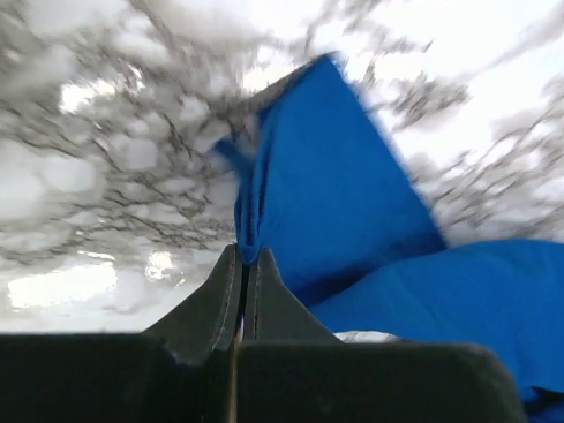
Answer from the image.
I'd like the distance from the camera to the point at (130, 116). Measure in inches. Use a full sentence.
Along the camera's viewing axis, the point at (130, 116) is 11.1 inches out.
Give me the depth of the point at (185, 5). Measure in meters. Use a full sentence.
The z-distance from the camera to the point at (185, 5) is 0.278 meters.
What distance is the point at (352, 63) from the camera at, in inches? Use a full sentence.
The distance from the camera to the point at (352, 63) is 12.7 inches.
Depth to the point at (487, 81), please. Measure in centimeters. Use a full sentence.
The z-distance from the camera to the point at (487, 81) is 36.2 centimeters.
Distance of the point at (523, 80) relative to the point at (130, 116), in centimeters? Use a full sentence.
In the real scene, the point at (130, 116) and the point at (523, 80) are separated by 31.2 centimeters, point to point.
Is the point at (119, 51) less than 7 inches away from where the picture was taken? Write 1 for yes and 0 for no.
0
